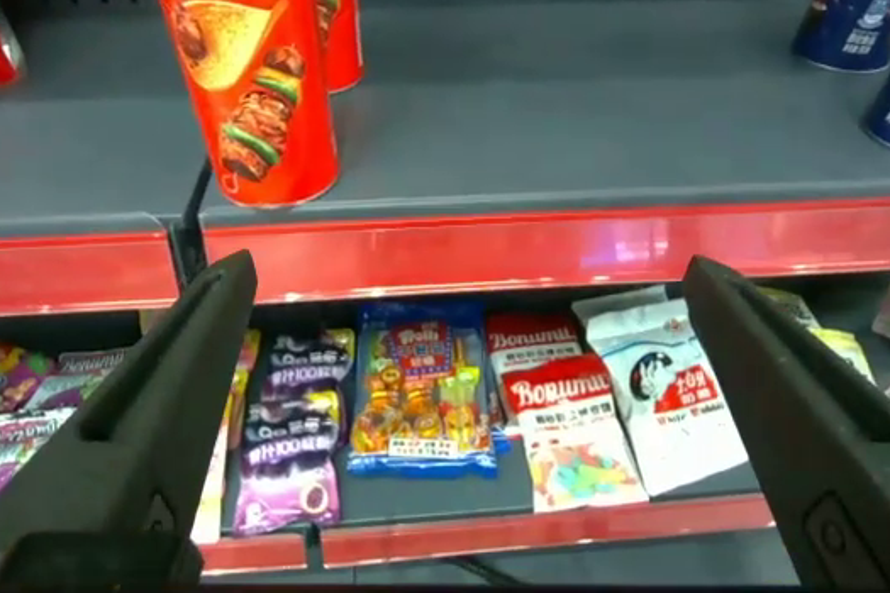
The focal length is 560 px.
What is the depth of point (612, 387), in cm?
64.8
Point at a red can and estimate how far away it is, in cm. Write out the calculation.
Pixel: (255, 85)
Edge pixels: (191, 100), (323, 77)
Size in pixels = √((323 - 191)² + (100 - 77)²) = 134 px
Real size ≈ 6.0 cm
Depth = focal length × real size / size in pixels = 560 × 6.0 / 134 = 25.1 cm
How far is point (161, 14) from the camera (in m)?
0.470
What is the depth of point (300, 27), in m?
0.236
